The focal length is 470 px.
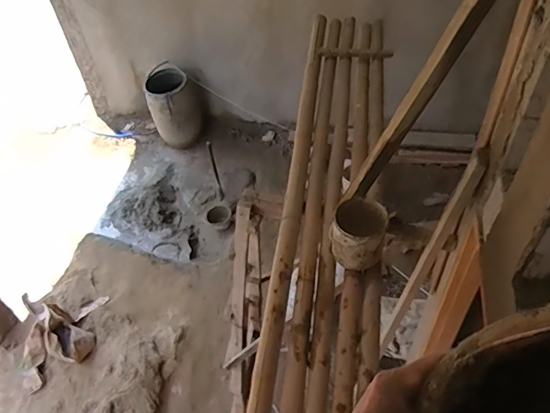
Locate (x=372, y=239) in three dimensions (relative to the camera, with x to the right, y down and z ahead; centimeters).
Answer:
(32.3, 11.1, 155.4)

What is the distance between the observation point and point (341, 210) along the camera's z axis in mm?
1625

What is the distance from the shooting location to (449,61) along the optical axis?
50.23 inches

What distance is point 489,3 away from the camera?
1161mm

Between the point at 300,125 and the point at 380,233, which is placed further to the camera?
the point at 300,125

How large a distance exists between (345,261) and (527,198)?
66.2 cm

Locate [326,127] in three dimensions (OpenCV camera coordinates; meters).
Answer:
(0.269, -0.417, 2.474)

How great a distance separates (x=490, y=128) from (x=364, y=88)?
1056mm

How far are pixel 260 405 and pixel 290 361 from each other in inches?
6.14

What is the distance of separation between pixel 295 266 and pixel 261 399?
463 millimetres

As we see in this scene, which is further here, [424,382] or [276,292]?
[276,292]

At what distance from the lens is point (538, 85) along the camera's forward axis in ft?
4.00

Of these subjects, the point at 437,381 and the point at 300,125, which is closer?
the point at 437,381

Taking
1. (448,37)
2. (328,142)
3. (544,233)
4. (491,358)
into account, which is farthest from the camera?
(328,142)

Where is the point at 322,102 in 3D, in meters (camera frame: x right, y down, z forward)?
(0.252, -0.552, 2.494)

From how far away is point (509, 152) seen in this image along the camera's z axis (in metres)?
1.36

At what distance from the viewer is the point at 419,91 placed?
1342 millimetres

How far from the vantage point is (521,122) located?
130.4 centimetres

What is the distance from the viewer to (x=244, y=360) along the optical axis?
8.634 ft

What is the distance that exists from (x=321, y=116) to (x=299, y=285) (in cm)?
110.4

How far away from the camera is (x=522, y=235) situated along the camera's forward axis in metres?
1.12

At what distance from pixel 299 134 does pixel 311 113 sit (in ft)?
0.74

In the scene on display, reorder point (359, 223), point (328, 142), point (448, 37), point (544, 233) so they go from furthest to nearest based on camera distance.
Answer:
point (328, 142) > point (359, 223) > point (448, 37) > point (544, 233)
